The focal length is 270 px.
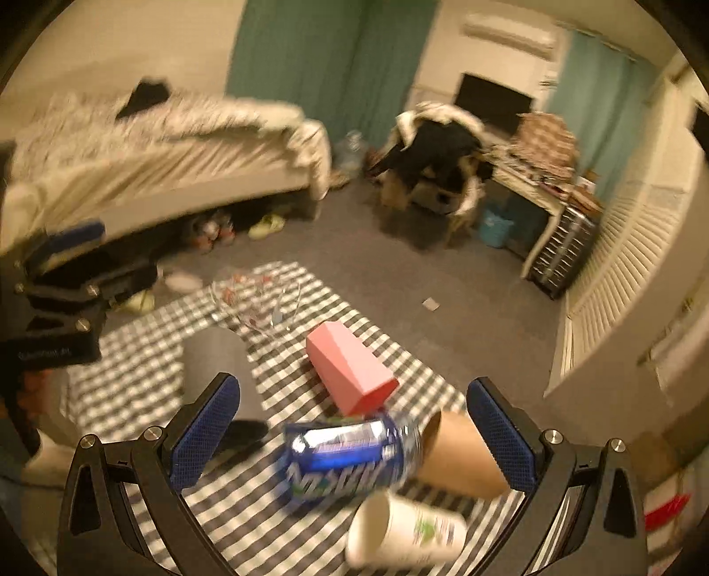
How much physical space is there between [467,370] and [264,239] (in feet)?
3.914

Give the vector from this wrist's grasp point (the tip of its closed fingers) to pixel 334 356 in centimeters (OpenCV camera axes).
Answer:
(-2.1, 2.1, 13.3)

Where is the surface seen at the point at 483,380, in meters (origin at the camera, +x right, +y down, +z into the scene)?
(0.050, 0.033, 0.095)

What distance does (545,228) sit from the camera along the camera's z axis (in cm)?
168.3

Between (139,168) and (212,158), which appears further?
(212,158)

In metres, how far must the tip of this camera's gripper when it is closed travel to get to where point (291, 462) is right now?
0.098

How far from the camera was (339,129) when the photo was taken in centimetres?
312.8

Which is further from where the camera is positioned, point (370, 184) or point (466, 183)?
point (370, 184)

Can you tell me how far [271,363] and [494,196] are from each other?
2.491m

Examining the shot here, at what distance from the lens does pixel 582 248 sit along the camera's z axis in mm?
1457

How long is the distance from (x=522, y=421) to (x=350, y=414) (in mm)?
195

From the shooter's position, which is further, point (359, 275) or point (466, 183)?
point (466, 183)

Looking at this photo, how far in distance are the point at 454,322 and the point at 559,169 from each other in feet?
5.379

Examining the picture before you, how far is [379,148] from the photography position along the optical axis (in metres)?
2.837

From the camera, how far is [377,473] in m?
0.178

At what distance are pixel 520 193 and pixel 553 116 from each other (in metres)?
0.891

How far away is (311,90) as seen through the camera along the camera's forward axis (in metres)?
2.467

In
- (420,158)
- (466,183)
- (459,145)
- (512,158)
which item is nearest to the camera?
(459,145)

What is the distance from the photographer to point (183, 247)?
1.180 meters

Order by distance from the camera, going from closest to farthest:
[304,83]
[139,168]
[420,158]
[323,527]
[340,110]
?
[323,527]
[139,168]
[420,158]
[304,83]
[340,110]

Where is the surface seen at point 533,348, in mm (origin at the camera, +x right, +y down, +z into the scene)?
(987, 282, 1262)

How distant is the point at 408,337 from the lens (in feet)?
3.689

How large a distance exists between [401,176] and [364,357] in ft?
4.906

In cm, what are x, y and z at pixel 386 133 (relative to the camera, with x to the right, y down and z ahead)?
(36.3, -187.2, 270.2)

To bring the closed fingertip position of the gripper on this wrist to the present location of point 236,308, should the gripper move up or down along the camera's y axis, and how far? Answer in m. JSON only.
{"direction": "up", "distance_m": 0.023}

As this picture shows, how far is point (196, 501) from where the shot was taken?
0.156 metres

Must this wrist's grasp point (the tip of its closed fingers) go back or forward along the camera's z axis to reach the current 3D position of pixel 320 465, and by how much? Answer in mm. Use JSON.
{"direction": "forward", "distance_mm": 39}
